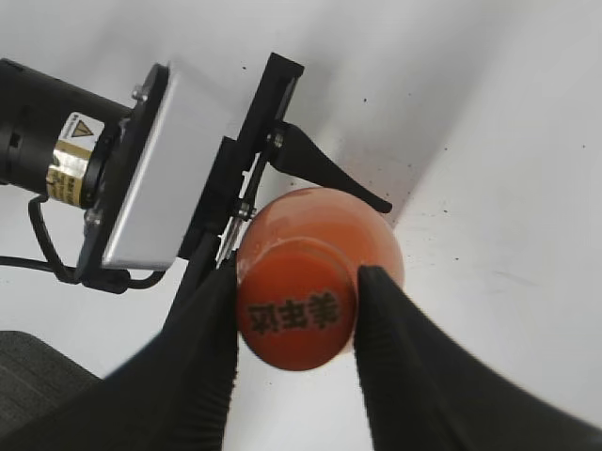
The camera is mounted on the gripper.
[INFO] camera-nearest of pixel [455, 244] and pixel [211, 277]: Pixel [211, 277].
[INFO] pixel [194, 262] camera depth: 0.223 m.
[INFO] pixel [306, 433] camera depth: 0.365 m.
